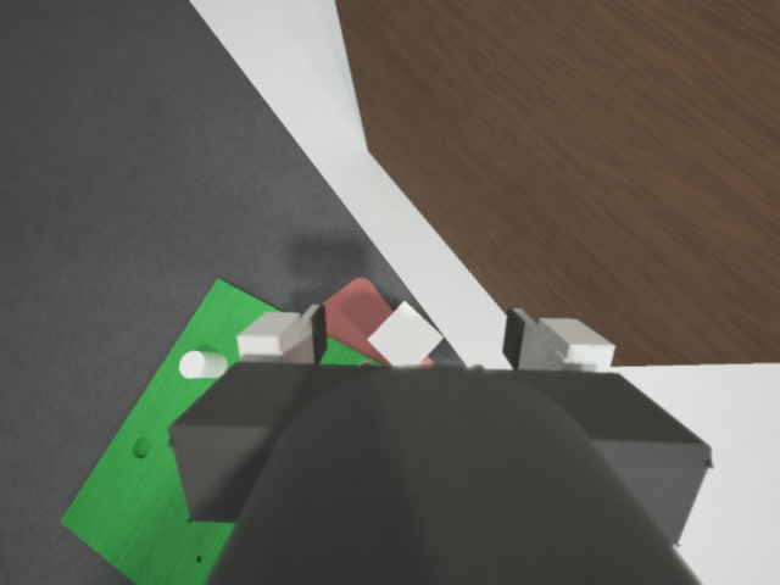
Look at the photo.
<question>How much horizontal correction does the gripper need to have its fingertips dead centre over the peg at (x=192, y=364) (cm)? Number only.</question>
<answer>17</answer>
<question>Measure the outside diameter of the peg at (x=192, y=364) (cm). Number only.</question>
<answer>2</answer>
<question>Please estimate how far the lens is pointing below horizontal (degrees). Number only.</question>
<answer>75</answer>
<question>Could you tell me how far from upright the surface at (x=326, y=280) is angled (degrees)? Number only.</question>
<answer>90</answer>
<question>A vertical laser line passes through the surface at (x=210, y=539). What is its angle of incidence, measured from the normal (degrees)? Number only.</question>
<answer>0</answer>
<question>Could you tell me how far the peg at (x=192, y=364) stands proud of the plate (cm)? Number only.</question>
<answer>3</answer>
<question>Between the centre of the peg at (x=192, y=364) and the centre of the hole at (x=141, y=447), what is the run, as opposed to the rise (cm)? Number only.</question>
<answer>8</answer>
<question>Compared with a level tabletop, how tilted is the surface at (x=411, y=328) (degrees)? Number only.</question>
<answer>0</answer>
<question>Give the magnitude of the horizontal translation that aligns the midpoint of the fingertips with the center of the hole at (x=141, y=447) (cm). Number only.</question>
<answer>24</answer>
